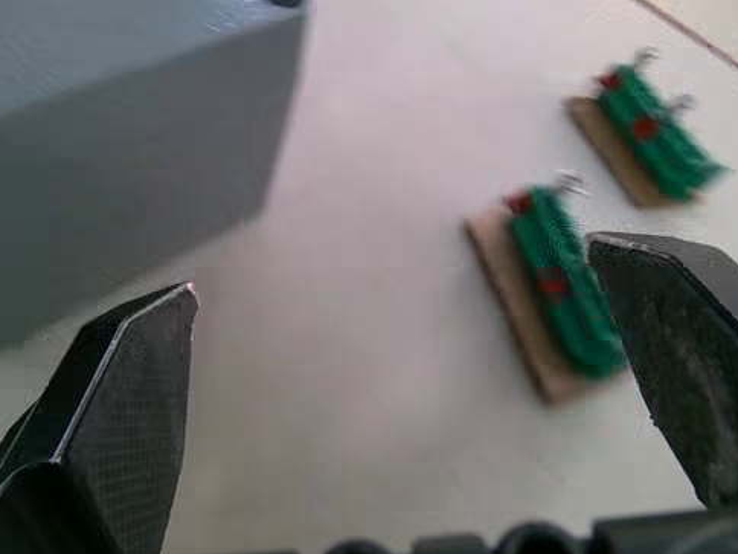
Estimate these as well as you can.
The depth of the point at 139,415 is 0.08 metres.
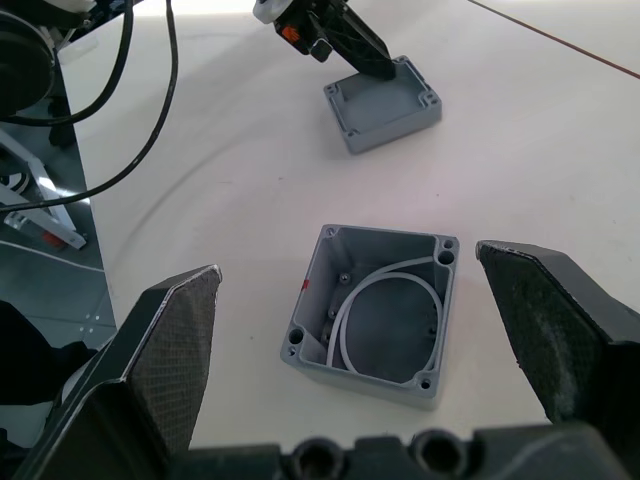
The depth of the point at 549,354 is 0.07 metres.
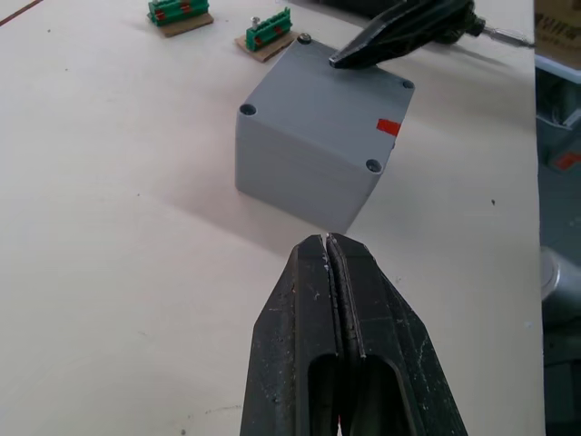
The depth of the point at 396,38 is 0.18 metres.
